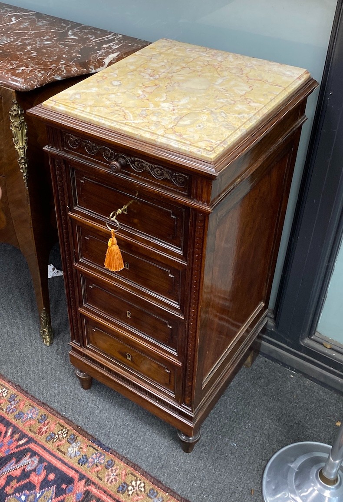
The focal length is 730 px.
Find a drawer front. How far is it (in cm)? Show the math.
Pixel: (127, 164)
Endpoints: (64, 141), (189, 187)
Span in pixels = √((189 - 64)² + (187 - 141)²) = 133 px
Actual span ≈ 25.5 cm
Depth = focal length · actual span / span in pixels = 730 · 25.5 / 133 = 140.0 cm
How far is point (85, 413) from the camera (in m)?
1.943
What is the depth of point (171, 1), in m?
1.768
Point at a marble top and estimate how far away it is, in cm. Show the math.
Pixel: (181, 97)
Endpoints: (42, 103), (309, 77)
Span in pixels = √((309 - 42)² + (103 - 77)²) = 268 px
Actual span ≈ 53.3 cm
Depth = focal length · actual span / span in pixels = 730 · 53.3 / 268 = 145.2 cm
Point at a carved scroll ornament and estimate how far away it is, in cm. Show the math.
Pixel: (129, 160)
Endpoints: (65, 138), (187, 181)
Span in pixels = √((187 - 65)² + (181 - 138)²) = 129 px
Actual span ≈ 24.4 cm
Depth = focal length · actual span / span in pixels = 730 · 24.4 / 129 = 138.1 cm
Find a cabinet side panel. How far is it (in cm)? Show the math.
Pixel: (239, 264)
Endpoints: (204, 383), (285, 156)
Span in pixels = √((285 - 204)² + (383 - 156)²) = 241 px
Actual span ≈ 54.0 cm
Depth = focal length · actual span / span in pixels = 730 · 54.0 / 241 = 163.6 cm
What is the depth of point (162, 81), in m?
1.513
